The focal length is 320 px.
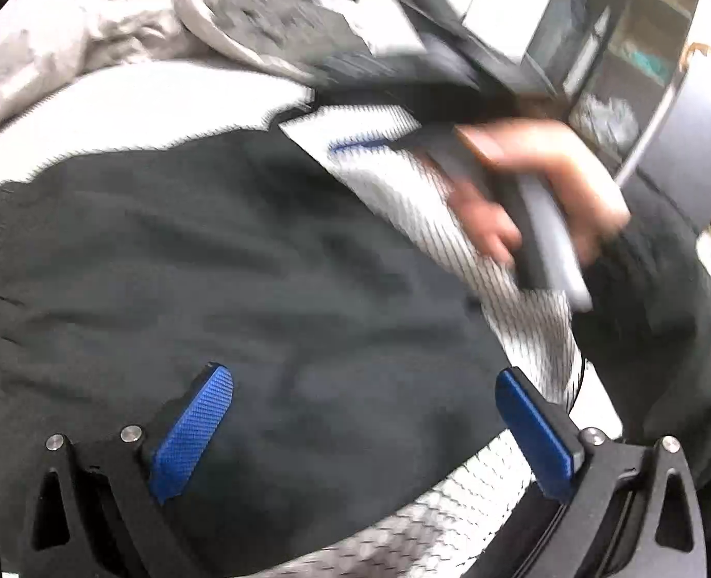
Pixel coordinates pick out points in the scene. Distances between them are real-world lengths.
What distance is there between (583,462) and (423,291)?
6.13 inches

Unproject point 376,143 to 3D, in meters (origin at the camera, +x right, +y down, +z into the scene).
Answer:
(0.011, -0.077, 0.154)

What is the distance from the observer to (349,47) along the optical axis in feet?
2.553

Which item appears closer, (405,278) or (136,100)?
(405,278)

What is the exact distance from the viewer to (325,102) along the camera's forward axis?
0.153 metres

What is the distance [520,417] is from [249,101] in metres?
0.610

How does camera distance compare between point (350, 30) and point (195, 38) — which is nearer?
point (195, 38)

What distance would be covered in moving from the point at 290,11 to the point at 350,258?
3.283 feet

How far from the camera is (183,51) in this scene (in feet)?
1.742

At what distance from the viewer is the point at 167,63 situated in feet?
1.768

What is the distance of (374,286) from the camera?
201mm

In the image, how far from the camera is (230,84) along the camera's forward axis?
1.722ft

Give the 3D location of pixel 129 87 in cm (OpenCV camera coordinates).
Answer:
(-48.6, -41.5, 43.3)

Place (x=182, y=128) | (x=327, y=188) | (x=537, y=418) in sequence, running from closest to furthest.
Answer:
(x=537, y=418), (x=327, y=188), (x=182, y=128)

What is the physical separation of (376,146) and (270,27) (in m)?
0.808

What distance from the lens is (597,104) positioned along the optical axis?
1.336 m

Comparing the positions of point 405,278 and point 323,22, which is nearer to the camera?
point 405,278

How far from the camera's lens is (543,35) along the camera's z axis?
1336mm

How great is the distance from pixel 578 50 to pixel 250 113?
2.218 metres

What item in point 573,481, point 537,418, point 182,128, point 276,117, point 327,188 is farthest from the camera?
point 182,128

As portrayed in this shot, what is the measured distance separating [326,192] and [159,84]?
591 millimetres

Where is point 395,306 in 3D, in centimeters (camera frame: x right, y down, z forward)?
(2.5, 1.1, 20.0)

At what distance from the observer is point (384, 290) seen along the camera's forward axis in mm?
201
